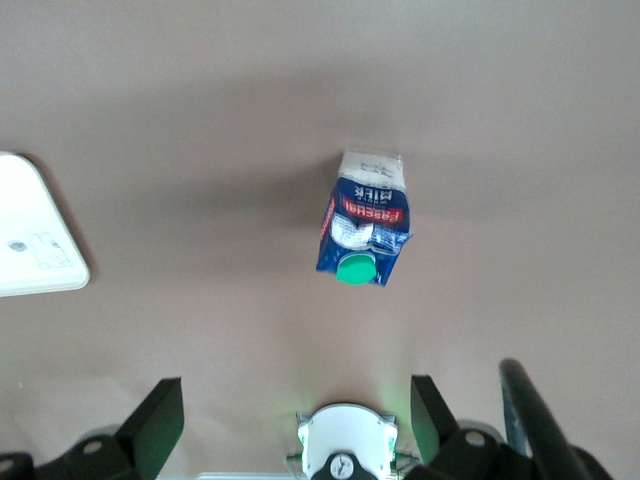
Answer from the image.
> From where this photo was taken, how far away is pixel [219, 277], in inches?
The camera is 23.6 inches from pixel [219, 277].
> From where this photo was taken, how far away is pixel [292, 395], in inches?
The camera is 28.2 inches from pixel [292, 395].
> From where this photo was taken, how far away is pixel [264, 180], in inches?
The camera is 20.3 inches from pixel [264, 180].
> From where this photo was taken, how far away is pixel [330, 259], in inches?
The camera is 13.6 inches from pixel [330, 259].
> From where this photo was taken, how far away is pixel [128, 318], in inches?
The camera is 25.9 inches from pixel [128, 318].
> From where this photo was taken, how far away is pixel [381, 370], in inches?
The camera is 26.2 inches from pixel [381, 370].
